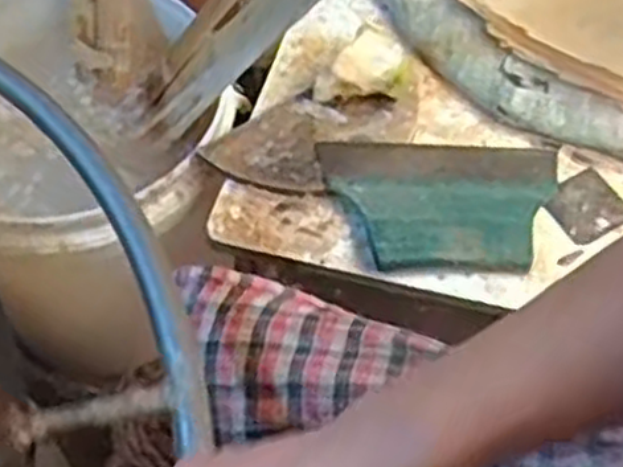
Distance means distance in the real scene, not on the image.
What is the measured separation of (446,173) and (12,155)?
1.314 feet

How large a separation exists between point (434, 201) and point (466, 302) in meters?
0.088

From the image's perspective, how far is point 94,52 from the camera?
922 millimetres

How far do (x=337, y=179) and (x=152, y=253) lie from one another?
0.786 feet

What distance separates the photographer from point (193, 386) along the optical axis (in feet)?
1.677

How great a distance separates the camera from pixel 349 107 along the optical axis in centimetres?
81.4

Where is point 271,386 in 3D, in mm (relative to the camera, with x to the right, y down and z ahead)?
(-22, 91, 573)

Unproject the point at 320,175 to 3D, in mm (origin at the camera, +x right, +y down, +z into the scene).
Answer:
(9, -47, 764)

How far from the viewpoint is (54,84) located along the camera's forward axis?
92.7 cm

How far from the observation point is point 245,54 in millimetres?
798

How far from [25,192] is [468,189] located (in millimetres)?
391

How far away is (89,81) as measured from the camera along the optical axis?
36.43 inches

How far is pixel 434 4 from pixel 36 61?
14.80 inches

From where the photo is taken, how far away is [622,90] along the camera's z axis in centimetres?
78.6

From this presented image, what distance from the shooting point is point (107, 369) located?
103.6 centimetres

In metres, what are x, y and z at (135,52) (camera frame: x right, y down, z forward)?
(-0.166, -0.176, 0.938)

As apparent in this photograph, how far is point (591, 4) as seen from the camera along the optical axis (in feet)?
2.702
